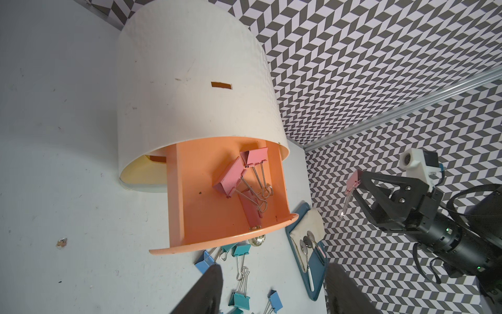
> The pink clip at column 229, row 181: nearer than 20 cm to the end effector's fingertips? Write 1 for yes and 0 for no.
1
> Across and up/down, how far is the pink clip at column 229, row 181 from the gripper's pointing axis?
left by 4.8 cm and down by 3.4 cm
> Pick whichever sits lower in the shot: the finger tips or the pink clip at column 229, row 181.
the finger tips
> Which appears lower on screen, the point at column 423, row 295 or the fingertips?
the point at column 423, row 295
